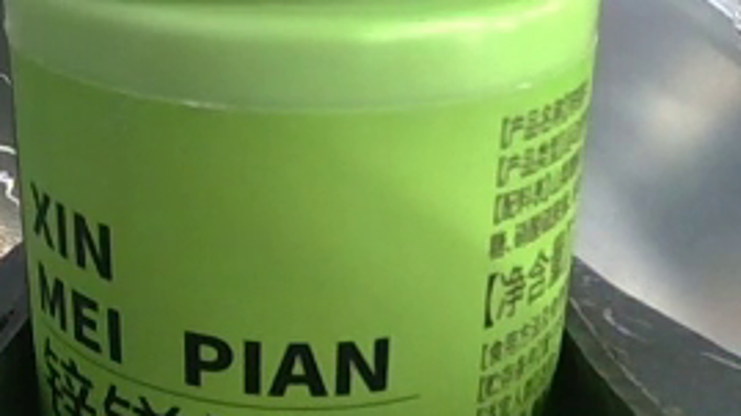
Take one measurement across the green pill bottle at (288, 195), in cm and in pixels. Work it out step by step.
True size: about 4.4 cm
Edges: (23, 195), (577, 195)
Size in pixels = 577 - 23 = 554 px
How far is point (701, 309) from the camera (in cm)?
59.5
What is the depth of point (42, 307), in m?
0.09
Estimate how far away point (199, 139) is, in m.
0.07
